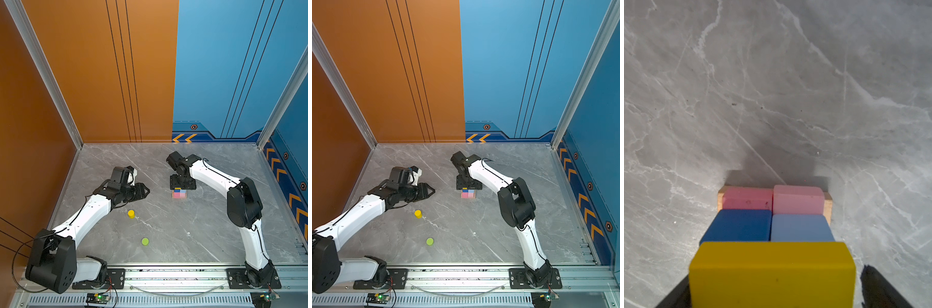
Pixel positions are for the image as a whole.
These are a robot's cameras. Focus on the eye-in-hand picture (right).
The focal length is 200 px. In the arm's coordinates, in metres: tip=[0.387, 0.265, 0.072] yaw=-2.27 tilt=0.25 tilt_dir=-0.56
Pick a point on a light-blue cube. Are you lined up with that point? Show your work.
Light-blue cube: at (799, 232)
Going straight down, the gripper lands at: (781, 277)
Error right in the picture ≈ 0.009 m
Error up in the picture ≈ 0.017 m
Picture right, in the arm's axes = (cos(yaw), sin(yaw)) = (cos(-2.27), sin(-2.27)) = (-0.644, -0.765)
Picture up, in the arm's axes = (-sin(yaw), cos(yaw)) = (0.765, -0.644)
Move = error right * picture right + error up * picture up = 0.009 * (-0.644, -0.765) + 0.017 * (0.765, -0.644) = (0.007, -0.018) m
New position = tip + move = (0.387, 0.265) + (0.007, -0.018) = (0.394, 0.247) m
Length of the move = sqrt(0.007^2 + (-0.018)^2) = 0.019 m
Lined up (within 0.02 m)? 0.019 < 0.02, so yes
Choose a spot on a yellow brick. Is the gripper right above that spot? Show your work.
Yellow brick: at (772, 287)
Going straight down, the gripper lands at: (781, 277)
Error right in the picture ≈ -0.002 m
Error up in the picture ≈ 0.012 m (as if seen from straight overhead; perspective puts the point's pixel below the landing spot)
Picture right, in the arm's axes = (cos(yaw), sin(yaw)) = (cos(-2.27), sin(-2.27)) = (-0.644, -0.765)
Picture up, in the arm's axes = (-sin(yaw), cos(yaw)) = (0.765, -0.644)
Move = error right * picture right + error up * picture up = -0.002 * (-0.644, -0.765) + 0.012 * (0.765, -0.644) = (0.010, -0.006) m
New position = tip + move = (0.387, 0.265) + (0.010, -0.006) = (0.397, 0.259) m
Length of the move = sqrt(0.010^2 + (-0.006)^2) = 0.012 m
Lined up (within 0.02 m)? 0.012 < 0.02, so yes
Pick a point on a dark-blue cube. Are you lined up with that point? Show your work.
Dark-blue cube: at (737, 226)
Going straight down, the gripper lands at: (781, 277)
Error right in the picture ≈ -0.022 m
Error up in the picture ≈ 0.020 m
Picture right, in the arm's axes = (cos(yaw), sin(yaw)) = (cos(-2.27), sin(-2.27)) = (-0.644, -0.765)
Picture up, in the arm's axes = (-sin(yaw), cos(yaw)) = (0.765, -0.644)
Move = error right * picture right + error up * picture up = -0.022 * (-0.644, -0.765) + 0.020 * (0.765, -0.644) = (0.029, 0.004) m
New position = tip + move = (0.387, 0.265) + (0.029, 0.004) = (0.416, 0.269) m
Length of the move = sqrt(0.029^2 + 0.004^2) = 0.029 m
Lined up (within 0.02 m)? 0.029 >= 0.02, so no
